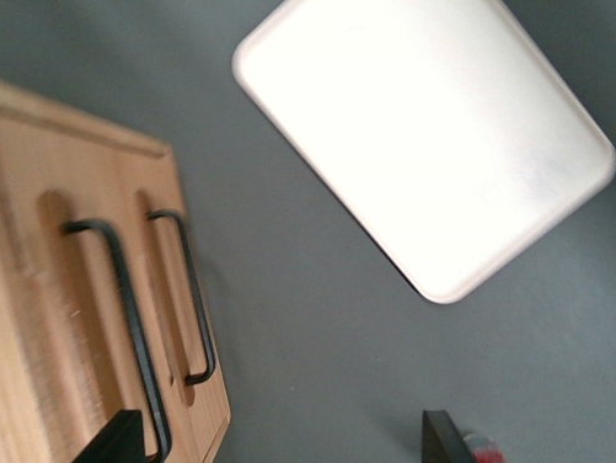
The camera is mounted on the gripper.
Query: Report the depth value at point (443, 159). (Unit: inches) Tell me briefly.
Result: Somewhere near 22 inches.
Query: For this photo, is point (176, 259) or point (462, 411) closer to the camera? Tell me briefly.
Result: Point (176, 259), it seems.
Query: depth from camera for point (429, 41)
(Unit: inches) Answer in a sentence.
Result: The camera is 21 inches from point (429, 41).
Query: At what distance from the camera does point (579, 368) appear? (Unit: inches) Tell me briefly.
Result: Around 22 inches.
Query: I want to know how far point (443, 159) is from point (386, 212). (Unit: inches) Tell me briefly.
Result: Best guess: 3 inches.
